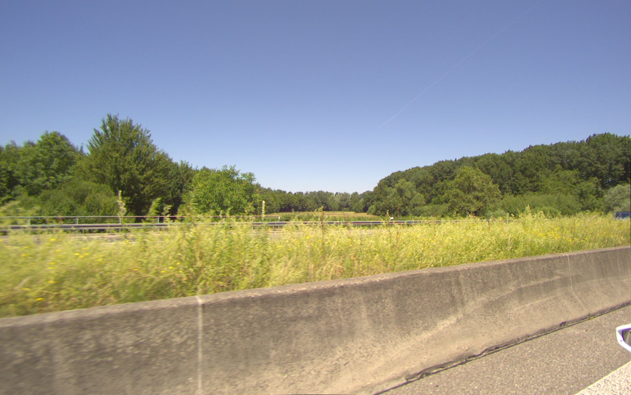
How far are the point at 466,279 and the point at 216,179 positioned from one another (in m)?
26.3

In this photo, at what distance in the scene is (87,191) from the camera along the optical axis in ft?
70.5

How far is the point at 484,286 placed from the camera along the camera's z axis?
11.9 ft

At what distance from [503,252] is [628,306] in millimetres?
2387

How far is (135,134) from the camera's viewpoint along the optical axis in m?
37.0

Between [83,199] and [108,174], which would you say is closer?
[83,199]

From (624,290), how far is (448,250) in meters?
3.61

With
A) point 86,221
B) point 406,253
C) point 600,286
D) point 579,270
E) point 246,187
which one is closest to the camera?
point 406,253

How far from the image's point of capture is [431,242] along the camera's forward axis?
428 cm

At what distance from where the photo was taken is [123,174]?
32.6 meters

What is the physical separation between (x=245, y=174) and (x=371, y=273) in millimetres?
25871

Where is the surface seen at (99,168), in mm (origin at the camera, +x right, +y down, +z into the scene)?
(-22486, -3125, 33269)

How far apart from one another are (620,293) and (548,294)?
2.05 m

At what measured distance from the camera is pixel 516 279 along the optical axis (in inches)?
156

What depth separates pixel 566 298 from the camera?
450 centimetres

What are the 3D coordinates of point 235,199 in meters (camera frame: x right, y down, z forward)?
(-7.15, 0.00, 28.06)

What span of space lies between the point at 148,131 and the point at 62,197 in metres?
17.9

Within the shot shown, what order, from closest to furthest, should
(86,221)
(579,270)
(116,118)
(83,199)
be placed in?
(579,270)
(86,221)
(83,199)
(116,118)

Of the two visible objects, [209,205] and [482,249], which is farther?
[209,205]

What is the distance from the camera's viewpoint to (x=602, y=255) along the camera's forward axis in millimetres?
5267

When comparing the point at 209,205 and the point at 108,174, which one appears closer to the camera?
the point at 209,205

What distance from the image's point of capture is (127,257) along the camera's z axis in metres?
2.70

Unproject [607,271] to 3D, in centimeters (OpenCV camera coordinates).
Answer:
(479, 113, 535)
